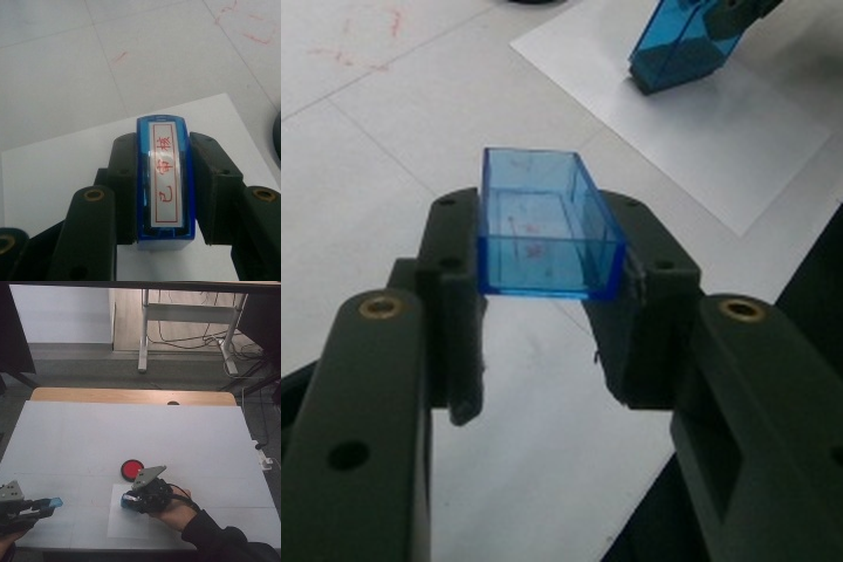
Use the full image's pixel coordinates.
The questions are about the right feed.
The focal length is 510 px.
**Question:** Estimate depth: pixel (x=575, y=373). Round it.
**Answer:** Roughly 0.18m.

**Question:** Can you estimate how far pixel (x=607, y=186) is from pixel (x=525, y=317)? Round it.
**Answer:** Just about 0.08m.

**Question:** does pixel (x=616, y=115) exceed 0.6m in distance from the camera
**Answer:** No.

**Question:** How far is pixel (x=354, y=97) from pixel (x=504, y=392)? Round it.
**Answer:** About 0.14m apart.

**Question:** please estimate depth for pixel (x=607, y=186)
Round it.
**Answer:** Roughly 0.23m.

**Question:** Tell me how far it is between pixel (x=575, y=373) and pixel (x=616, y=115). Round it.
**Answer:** Best guess: 0.13m.

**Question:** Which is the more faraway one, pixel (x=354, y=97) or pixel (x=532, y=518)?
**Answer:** It's pixel (x=354, y=97).

